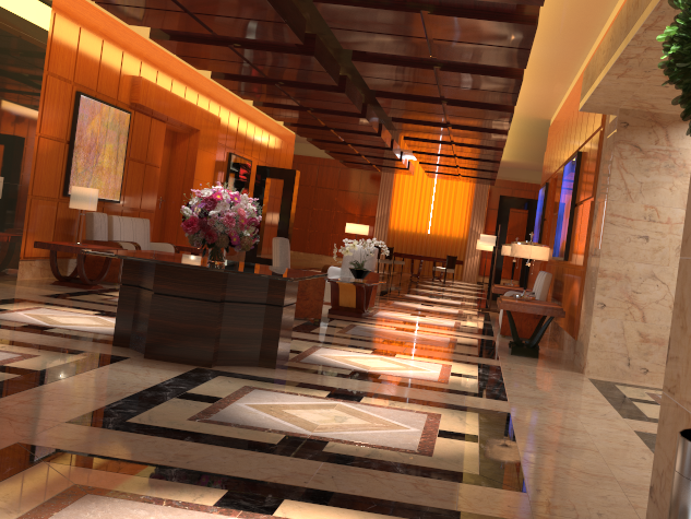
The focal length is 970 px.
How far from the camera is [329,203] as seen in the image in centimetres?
3503

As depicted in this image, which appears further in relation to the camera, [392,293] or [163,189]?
[392,293]

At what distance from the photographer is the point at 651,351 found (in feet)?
31.8

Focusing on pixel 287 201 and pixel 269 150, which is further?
pixel 269 150

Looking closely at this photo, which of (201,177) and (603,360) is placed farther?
(201,177)

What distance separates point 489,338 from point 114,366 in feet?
22.4

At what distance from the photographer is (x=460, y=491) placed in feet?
14.6

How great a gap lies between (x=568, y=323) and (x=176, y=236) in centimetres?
942

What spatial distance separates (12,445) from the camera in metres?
4.33

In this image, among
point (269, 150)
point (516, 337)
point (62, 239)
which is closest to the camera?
point (516, 337)

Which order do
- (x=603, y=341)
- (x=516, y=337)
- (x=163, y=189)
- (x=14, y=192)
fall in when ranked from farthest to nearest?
(x=163, y=189) > (x=14, y=192) > (x=516, y=337) > (x=603, y=341)

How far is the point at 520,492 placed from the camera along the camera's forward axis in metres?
4.58

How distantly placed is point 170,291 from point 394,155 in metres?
18.1

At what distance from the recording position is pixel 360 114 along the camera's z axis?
17952 millimetres

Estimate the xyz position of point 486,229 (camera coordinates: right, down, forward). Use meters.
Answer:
(5.02, -1.05, 34.27)

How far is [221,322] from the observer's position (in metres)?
7.29

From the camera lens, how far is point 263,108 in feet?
60.7

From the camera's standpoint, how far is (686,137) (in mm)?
9634

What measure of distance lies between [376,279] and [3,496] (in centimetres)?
1150

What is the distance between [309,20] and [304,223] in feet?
69.1

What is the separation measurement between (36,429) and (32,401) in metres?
0.66

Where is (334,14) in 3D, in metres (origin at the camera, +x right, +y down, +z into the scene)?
(-0.11, -2.46, 9.70)

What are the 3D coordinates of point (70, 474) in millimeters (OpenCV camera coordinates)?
(-1111, 869, 3976)
